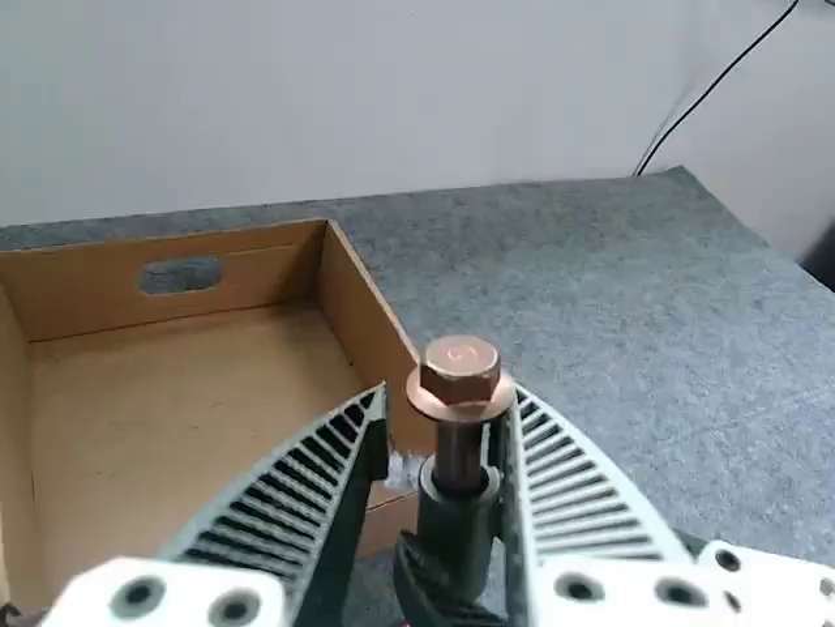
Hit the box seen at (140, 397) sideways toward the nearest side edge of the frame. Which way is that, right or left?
left
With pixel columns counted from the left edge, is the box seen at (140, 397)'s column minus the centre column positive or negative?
negative
